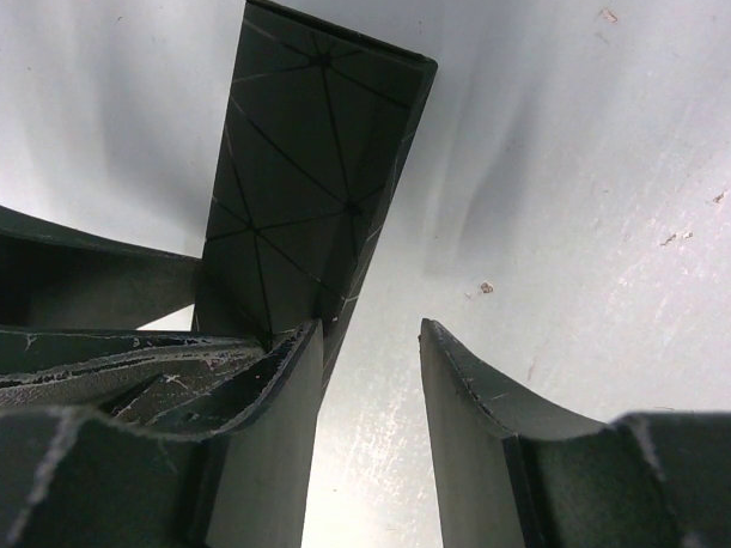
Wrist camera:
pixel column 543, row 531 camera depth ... 5 cm
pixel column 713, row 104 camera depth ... 12 cm
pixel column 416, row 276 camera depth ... 17 cm
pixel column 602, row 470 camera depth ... 4 cm
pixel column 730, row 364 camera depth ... 14 cm
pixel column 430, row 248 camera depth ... 16 cm
